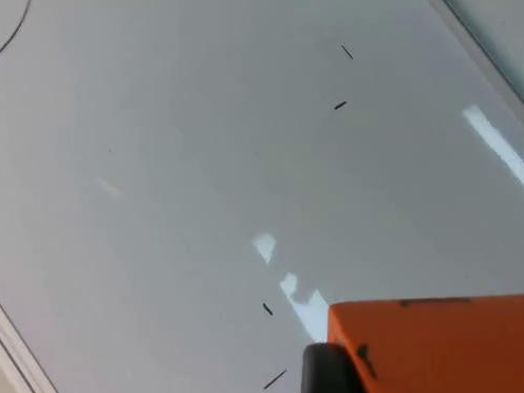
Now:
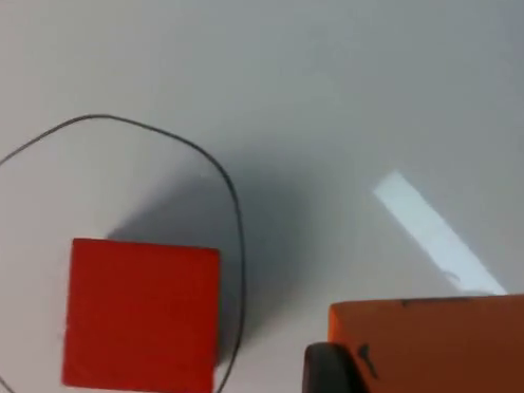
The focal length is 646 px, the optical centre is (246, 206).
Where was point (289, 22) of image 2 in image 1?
out of view
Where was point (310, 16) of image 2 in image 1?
out of view
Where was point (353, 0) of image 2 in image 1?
out of view
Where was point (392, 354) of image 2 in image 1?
on the gripper
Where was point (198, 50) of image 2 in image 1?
out of view
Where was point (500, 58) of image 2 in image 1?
out of view
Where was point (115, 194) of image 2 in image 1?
out of view
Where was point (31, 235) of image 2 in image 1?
out of view
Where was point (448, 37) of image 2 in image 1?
out of view
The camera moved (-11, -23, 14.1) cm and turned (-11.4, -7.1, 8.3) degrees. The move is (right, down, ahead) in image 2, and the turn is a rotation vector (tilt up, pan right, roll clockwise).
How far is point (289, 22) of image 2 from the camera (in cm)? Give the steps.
Same point in image 1: out of view, so can't triangulate
Depth ≈ 28.3 cm
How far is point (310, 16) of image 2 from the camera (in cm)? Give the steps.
Same point in image 1: out of view, so can't triangulate
Depth ≈ 28.3 cm
